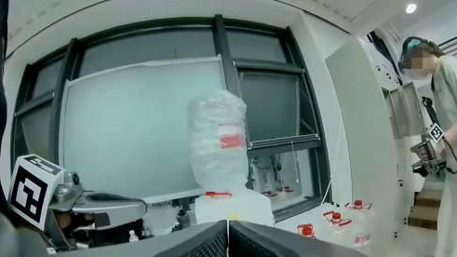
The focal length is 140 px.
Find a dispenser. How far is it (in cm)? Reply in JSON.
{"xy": [235, 206], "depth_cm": 52.6}
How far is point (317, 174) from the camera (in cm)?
147.6
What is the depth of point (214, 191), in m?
0.578
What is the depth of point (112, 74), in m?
1.064
